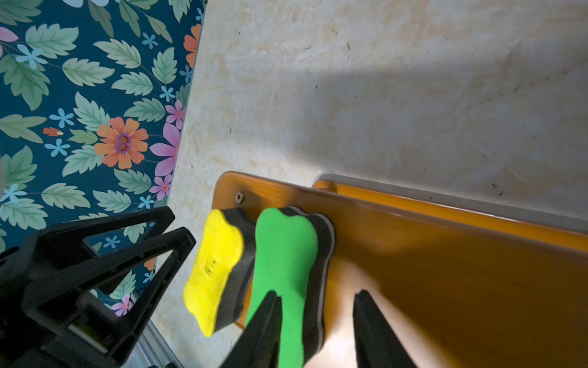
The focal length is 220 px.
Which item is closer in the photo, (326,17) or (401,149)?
(401,149)

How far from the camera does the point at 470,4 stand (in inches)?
7.63

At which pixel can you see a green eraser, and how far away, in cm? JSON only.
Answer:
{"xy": [285, 257], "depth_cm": 11.1}

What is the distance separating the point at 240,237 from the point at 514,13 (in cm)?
28.2

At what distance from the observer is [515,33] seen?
0.572 ft

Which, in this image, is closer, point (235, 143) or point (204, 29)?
point (235, 143)

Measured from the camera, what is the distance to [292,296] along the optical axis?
10.7 cm

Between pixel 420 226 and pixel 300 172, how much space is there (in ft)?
0.718

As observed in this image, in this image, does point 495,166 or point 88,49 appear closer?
point 495,166

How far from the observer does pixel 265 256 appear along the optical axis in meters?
0.120

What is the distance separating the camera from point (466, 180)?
0.193 m

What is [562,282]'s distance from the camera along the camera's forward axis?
0.218 feet

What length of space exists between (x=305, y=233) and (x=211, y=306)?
83 mm

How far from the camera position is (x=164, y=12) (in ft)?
1.655

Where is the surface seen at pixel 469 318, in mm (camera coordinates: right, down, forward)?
(66, 47, 81)

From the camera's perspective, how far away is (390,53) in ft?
0.776

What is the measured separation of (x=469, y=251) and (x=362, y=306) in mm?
46

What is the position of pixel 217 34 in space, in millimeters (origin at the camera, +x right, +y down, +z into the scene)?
(-148, -273, 436)

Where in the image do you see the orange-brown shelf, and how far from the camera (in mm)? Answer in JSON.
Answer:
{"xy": [463, 274], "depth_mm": 82}
